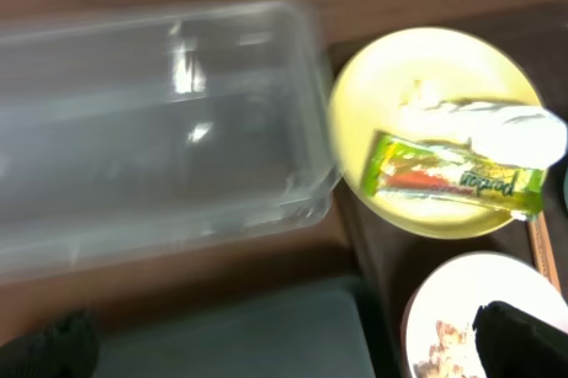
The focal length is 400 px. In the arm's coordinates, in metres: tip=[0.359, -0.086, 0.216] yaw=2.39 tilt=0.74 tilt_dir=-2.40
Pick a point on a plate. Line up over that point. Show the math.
Plate: at (436, 56)
Spot straight below the gripper: (260, 307)
Gap right in the picture ≈ 0.152 m
Gap up in the picture ≈ 0.216 m
Picture right, in the arm's axes = (cos(yaw), sin(yaw)) = (cos(2.39), sin(2.39)) = (-0.731, 0.683)
Picture up, in the arm's axes = (-sin(yaw), cos(yaw)) = (-0.683, -0.731)
Move = gap right * picture right + gap up * picture up = 0.152 * (-0.731, 0.683) + 0.216 * (-0.683, -0.731) = (-0.259, -0.054) m
Goal = tip + move = (0.359, -0.086) + (-0.259, -0.054) = (0.100, -0.140) m
Distance to move = sqrt((-0.259)^2 + (-0.054)^2) = 0.265 m
Lined up before the move (within 0.02 m)? 0.265 >= 0.02, so no
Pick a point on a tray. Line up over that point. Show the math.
Tray: at (559, 41)
Spot straight below the gripper: (260, 307)
Gap right in the picture ≈ 0.279 m
Gap up in the picture ≈ 0.245 m
Picture right, in the arm's axes = (cos(yaw), sin(yaw)) = (cos(2.39), sin(2.39)) = (-0.731, 0.683)
Picture up, in the arm's axes = (-sin(yaw), cos(yaw)) = (-0.683, -0.731)
Move = gap right * picture right + gap up * picture up = 0.279 * (-0.731, 0.683) + 0.245 * (-0.683, -0.731) = (-0.371, 0.011) m
Goal = tip + move = (0.359, -0.086) + (-0.371, 0.011) = (-0.012, -0.075) m
Distance to move = sqrt((-0.371)^2 + 0.011^2) = 0.371 m
Lined up before the move (within 0.02 m)? 0.371 >= 0.02, so no
